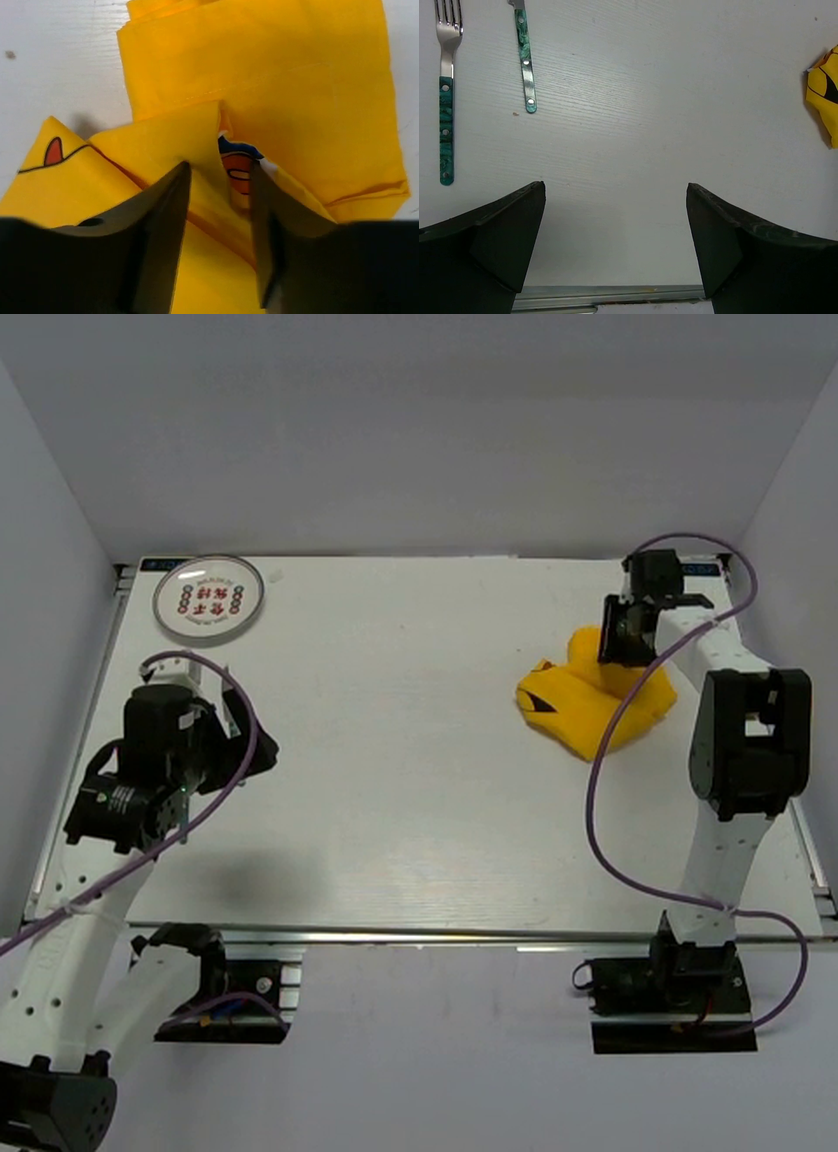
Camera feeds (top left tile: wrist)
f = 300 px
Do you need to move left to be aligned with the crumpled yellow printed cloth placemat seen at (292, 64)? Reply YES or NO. NO
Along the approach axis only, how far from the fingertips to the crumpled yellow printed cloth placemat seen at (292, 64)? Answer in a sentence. Measured along the approach axis, the fingertips are short of the crumpled yellow printed cloth placemat seen at (292, 64) by 5.1 cm.
